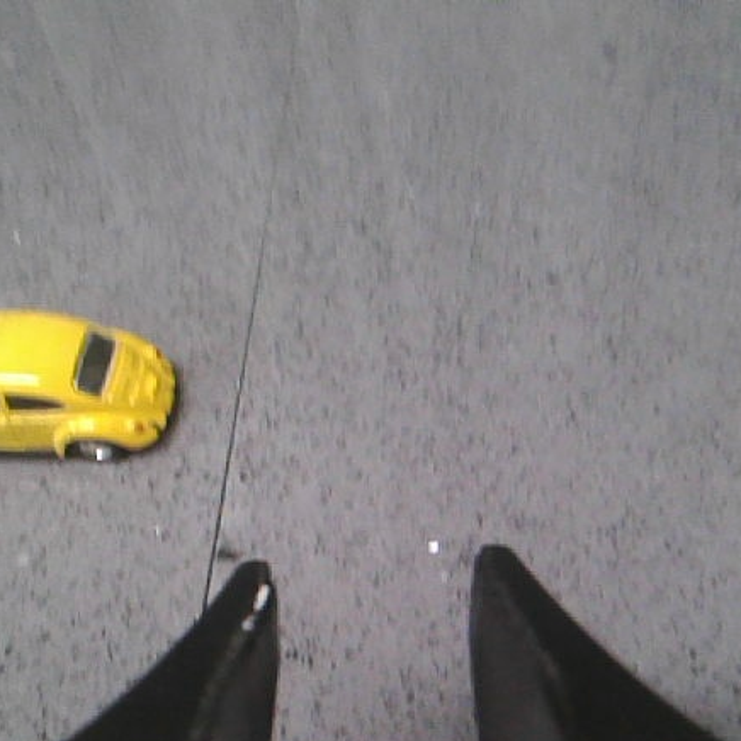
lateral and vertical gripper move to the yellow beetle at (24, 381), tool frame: left by 11.8 centimetres / down by 2.4 centimetres
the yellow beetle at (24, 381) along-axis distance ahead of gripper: 16.1 centimetres
